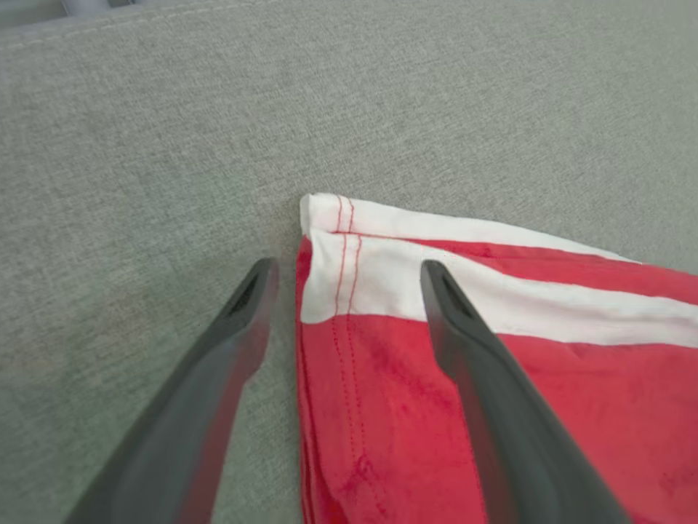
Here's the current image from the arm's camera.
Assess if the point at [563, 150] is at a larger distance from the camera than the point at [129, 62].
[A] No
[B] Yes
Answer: B
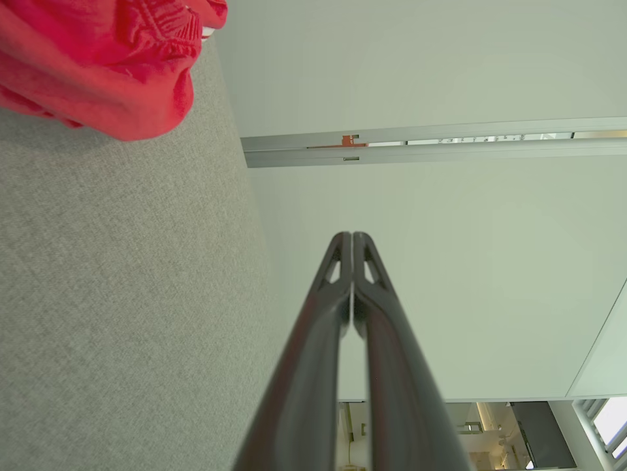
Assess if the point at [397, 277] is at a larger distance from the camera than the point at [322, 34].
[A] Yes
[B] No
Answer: A
